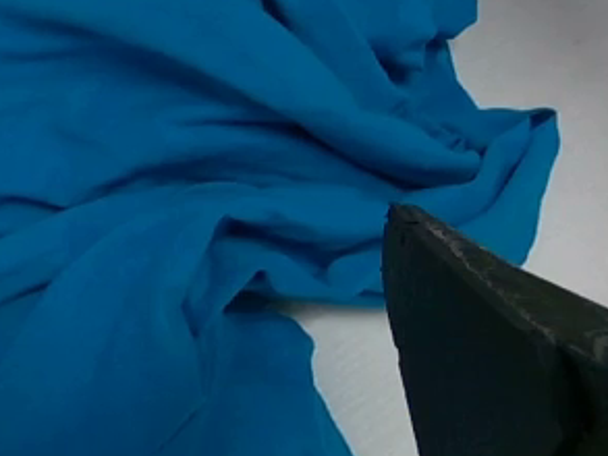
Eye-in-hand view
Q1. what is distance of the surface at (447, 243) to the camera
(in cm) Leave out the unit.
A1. 12.3

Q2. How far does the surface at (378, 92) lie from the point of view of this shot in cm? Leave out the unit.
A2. 29.5

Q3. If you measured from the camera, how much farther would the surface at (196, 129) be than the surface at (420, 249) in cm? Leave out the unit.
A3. 12.8

